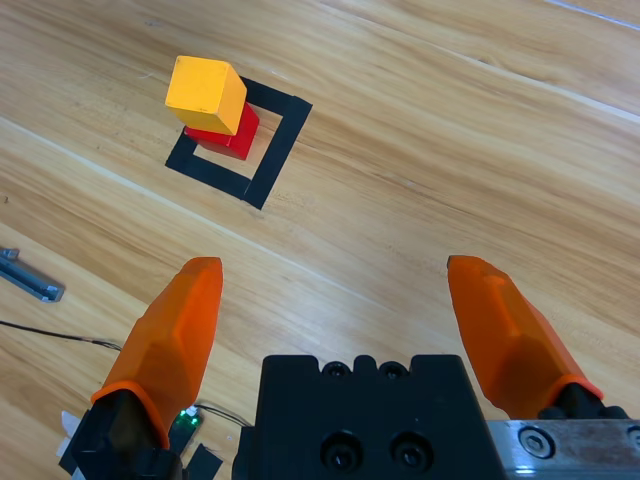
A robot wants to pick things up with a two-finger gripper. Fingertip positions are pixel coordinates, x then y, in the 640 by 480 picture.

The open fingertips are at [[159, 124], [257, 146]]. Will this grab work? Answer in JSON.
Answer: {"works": true}

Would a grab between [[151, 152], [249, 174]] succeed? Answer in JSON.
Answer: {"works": false, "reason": "misses"}

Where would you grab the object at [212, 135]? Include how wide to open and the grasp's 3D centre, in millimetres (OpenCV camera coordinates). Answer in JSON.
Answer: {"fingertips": [[195, 154], [226, 55]], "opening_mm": 80, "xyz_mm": [-83, -110, 298]}

